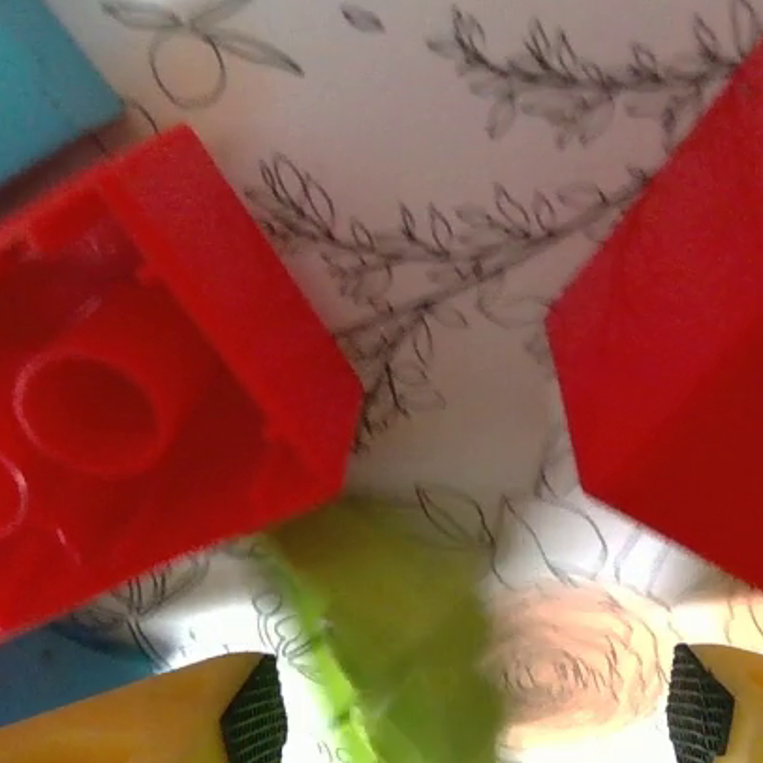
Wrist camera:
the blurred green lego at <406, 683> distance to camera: 9.1 centimetres
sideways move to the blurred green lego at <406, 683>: left by 0.9 centimetres
